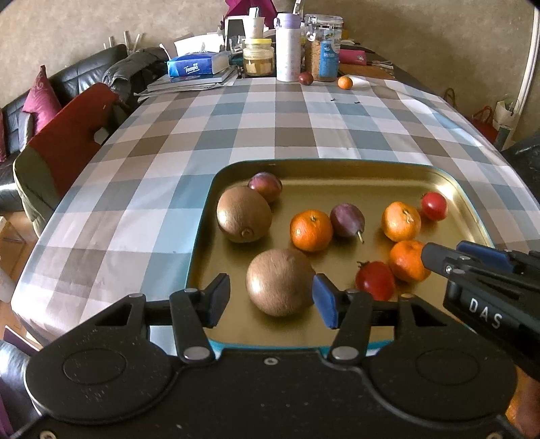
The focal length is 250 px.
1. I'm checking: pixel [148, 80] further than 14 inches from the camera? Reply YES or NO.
YES
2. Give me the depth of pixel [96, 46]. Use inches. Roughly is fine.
50 inches
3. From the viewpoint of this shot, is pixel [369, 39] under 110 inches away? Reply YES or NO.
YES
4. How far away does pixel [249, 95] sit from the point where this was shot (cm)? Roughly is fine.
54 centimeters
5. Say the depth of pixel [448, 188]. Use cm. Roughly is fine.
28 centimeters
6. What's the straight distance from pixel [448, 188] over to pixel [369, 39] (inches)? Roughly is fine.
66 inches
